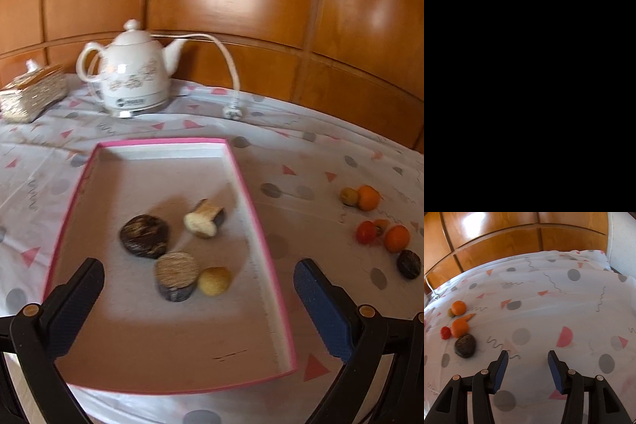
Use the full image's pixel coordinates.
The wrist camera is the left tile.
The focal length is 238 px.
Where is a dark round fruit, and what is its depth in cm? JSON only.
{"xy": [144, 234], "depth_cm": 20.3}
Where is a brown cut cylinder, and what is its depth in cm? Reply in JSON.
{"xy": [176, 275], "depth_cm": 17.4}
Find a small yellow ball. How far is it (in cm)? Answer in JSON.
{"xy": [215, 281], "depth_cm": 18.0}
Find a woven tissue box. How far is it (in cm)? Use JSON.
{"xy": [31, 96], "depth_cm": 41.8}
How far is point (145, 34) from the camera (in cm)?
38.3
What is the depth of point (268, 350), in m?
0.151
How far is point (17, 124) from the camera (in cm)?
43.3
